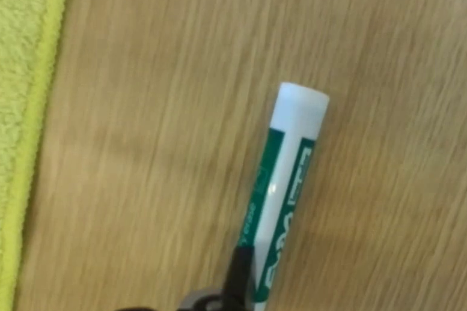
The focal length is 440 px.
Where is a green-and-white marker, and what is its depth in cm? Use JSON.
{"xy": [302, 102], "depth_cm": 15.5}
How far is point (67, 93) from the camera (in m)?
0.16
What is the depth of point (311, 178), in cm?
17.5
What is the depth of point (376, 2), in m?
0.17
